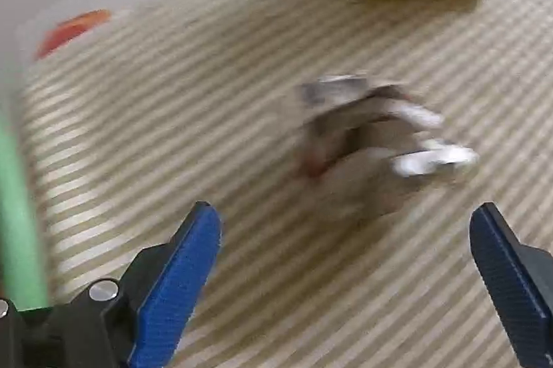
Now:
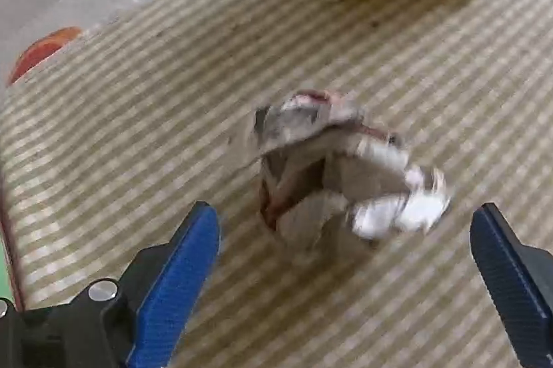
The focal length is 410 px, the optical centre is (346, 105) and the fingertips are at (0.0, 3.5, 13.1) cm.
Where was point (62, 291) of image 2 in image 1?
[94, 259]
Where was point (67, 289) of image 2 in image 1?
[97, 258]
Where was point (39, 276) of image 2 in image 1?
[69, 244]
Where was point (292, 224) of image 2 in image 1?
[333, 182]
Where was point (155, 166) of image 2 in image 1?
[190, 140]
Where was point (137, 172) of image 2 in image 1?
[172, 146]
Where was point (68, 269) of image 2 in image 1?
[101, 238]
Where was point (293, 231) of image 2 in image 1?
[334, 188]
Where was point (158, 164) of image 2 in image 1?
[193, 139]
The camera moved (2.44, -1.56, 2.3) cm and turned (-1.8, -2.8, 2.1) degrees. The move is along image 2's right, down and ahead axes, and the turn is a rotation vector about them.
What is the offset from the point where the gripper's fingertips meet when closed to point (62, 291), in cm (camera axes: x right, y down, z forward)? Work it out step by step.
In image 1: (94, 259)
Lens distortion: too large to triangulate
Depth by eye ≈ 14.5 cm
Right of the camera ≈ -13.5 cm
Down from the camera ≈ 8.9 cm
Offset = (right, down, depth) - fingertips = (-13.5, 8.9, 14.5) - (0.0, 3.5, 13.1) = (-13.5, 5.4, 1.4) cm
Would closing now pinch that exact spot? no
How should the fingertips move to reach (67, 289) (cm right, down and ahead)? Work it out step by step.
In image 1: (97, 258)
Lens distortion: too large to triangulate
Depth by eye ≈ 14.8 cm
Right of the camera ≈ -13.4 cm
Down from the camera ≈ 8.8 cm
Offset = (right, down, depth) - fingertips = (-13.4, 8.8, 14.8) - (0.0, 3.5, 13.1) = (-13.4, 5.3, 1.7) cm
Would closing now pinch that exact spot? no
